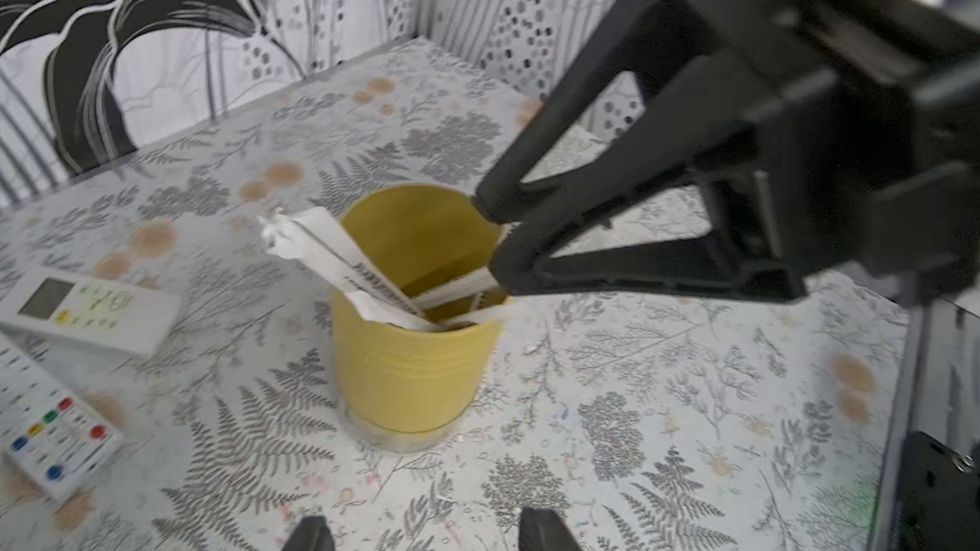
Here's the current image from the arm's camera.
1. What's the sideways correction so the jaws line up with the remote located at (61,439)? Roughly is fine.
Around 24 centimetres to the left.
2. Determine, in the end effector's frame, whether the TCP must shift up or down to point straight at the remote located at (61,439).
The gripper should go down.
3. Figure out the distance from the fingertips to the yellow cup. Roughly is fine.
About 20 centimetres.
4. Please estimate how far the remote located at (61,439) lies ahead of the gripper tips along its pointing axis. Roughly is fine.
Still 19 centimetres.
